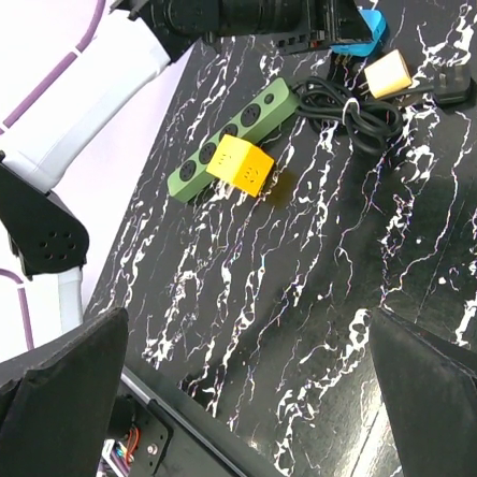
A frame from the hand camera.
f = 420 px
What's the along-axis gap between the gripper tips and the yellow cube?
0.374 metres.

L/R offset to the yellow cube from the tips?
Left 0.013 metres.

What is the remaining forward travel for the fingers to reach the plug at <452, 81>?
0.347 metres.

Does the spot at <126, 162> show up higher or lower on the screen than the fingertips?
Higher.

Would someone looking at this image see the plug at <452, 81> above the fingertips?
Yes.

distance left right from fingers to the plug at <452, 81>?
Right 0.214 metres.

